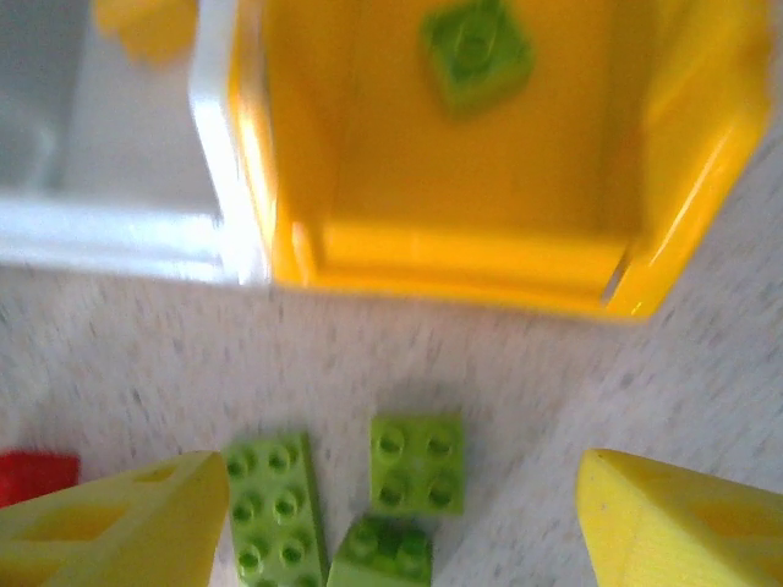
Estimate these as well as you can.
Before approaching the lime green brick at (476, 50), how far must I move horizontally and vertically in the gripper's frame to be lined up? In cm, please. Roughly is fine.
right by 3 / up by 8
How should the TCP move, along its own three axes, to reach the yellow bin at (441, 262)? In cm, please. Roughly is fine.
right by 1 / up by 2 / forward by 7
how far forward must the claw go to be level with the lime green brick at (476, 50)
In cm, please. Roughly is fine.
13
